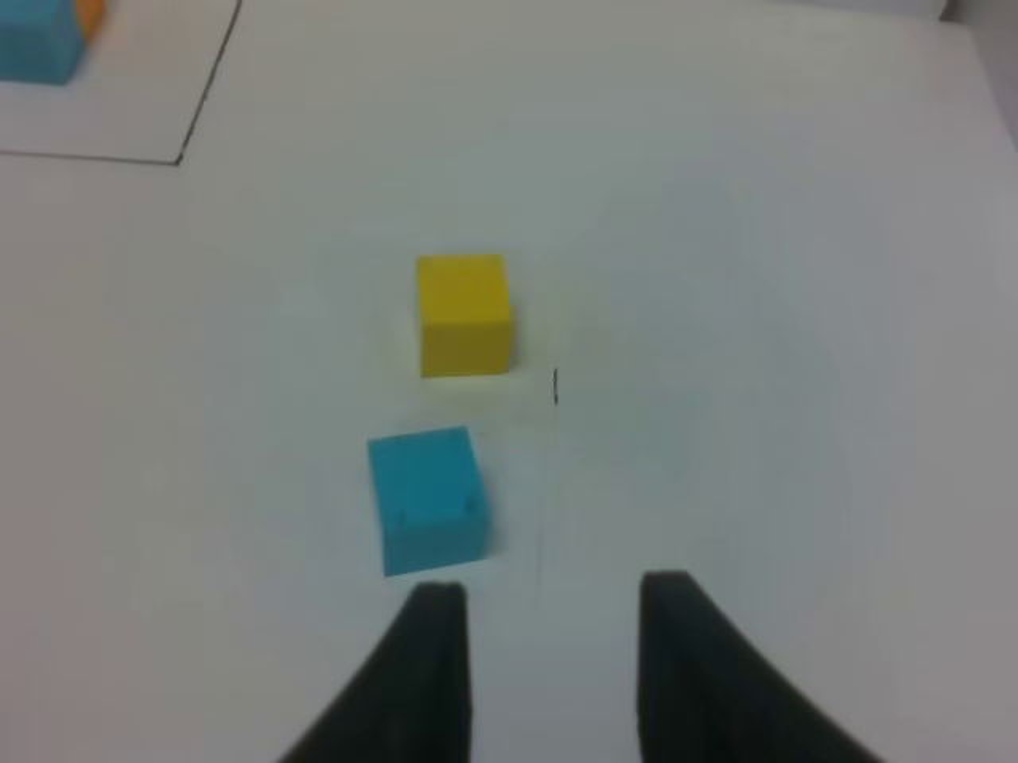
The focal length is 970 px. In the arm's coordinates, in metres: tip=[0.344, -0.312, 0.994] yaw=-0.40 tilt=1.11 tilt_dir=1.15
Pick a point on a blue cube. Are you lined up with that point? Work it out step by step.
Blue cube: pixel (427, 496)
Where the gripper would land if lowered vertically: below the image
Offset right in the image: about -0.017 m
Offset up in the image: about 0.150 m
Image right, in the arm's axes = (cos(yaw), sin(yaw)) = (cos(-0.40), sin(-0.40)) = (0.921, -0.389)
Image up, in the arm's axes = (-sin(yaw), cos(yaw)) = (0.389, 0.921)
Move = offset right * image right + offset up * image up = -0.017 * (0.921, -0.389) + 0.150 * (0.389, 0.921) = (0.043, 0.145) m
Goal = tip + move = (0.344, -0.312) + (0.043, 0.145) = (0.387, -0.167) m
Length of the move = sqrt(0.043^2 + 0.145^2) = 0.151 m
Lined up (within 0.02 m)? 0.151 >= 0.02, so no
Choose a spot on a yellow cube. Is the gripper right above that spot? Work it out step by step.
Yellow cube: pixel (465, 315)
Where the gripper would land if lowered vertically: below the image
Offset right in the image: about -0.004 m
Offset up in the image: about 0.241 m
Image right, in the arm's axes = (cos(yaw), sin(yaw)) = (cos(-0.40), sin(-0.40)) = (0.921, -0.389)
Image up, in the arm's axes = (-sin(yaw), cos(yaw)) = (0.389, 0.921)
Move = offset right * image right + offset up * image up = -0.004 * (0.921, -0.389) + 0.241 * (0.389, 0.921) = (0.090, 0.224) m
Goal = tip + move = (0.344, -0.312) + (0.090, 0.224) = (0.434, -0.088) m
Length of the move = sqrt(0.090^2 + 0.224^2) = 0.241 m
Lined up (within 0.02 m)? 0.241 >= 0.02, so no
